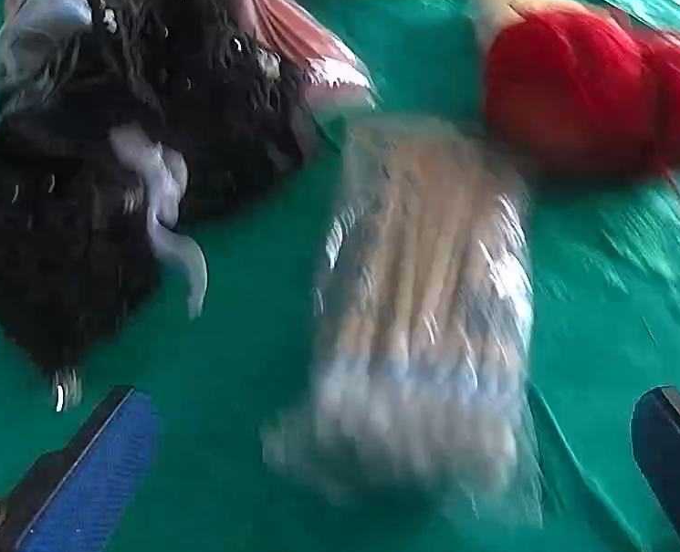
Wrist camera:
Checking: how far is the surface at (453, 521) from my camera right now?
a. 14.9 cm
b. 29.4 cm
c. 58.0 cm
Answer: a
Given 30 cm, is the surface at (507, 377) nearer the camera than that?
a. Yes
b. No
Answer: a
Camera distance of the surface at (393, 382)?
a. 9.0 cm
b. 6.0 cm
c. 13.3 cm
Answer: c
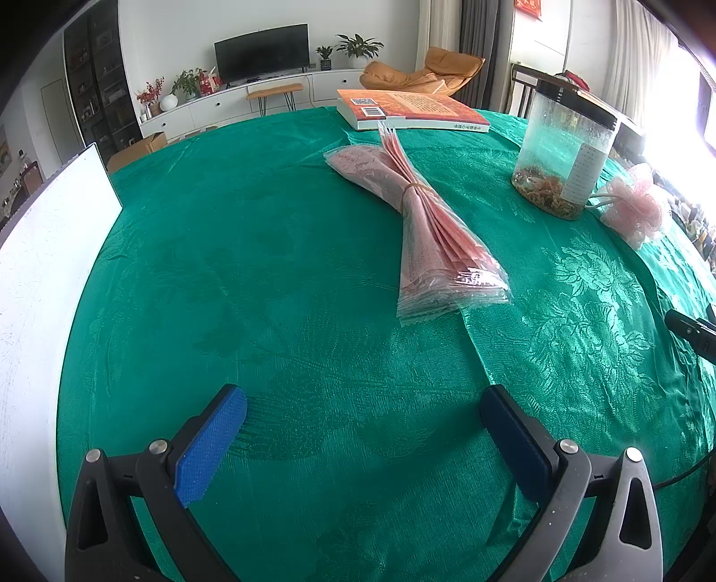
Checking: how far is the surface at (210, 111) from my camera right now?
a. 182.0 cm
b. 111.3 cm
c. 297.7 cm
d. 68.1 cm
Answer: a
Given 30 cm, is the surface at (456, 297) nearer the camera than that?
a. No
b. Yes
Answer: b
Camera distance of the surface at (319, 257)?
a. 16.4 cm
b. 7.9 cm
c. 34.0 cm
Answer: a
